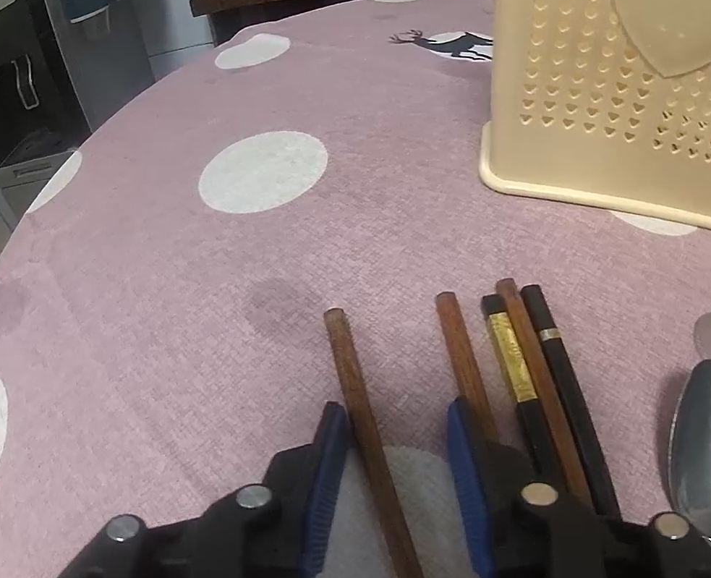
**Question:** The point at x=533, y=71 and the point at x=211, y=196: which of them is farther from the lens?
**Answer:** the point at x=211, y=196

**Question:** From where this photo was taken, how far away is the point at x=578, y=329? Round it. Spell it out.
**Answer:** fourteen centimetres

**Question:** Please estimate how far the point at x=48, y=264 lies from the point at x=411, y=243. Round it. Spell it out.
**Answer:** nineteen centimetres

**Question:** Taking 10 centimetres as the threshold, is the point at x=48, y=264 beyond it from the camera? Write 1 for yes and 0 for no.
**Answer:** 1

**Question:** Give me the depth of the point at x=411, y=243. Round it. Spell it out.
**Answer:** seventeen centimetres

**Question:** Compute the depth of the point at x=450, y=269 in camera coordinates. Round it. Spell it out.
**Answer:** sixteen centimetres

